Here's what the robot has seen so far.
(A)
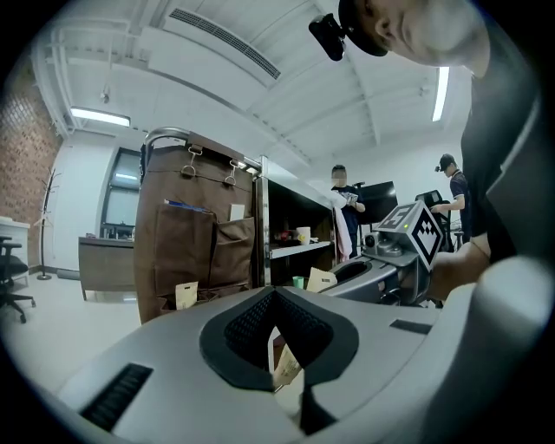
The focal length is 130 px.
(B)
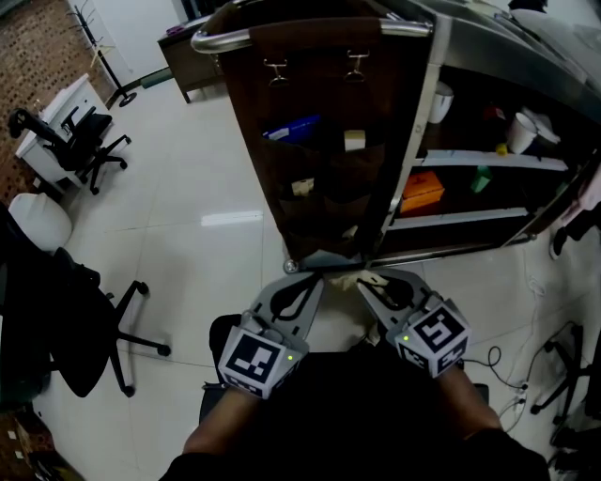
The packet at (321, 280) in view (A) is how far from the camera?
0.15 m
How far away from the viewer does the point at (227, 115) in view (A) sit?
1.84 m
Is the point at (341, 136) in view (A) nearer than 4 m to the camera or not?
Yes
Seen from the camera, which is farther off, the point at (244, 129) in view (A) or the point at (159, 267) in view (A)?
The point at (244, 129) in view (A)
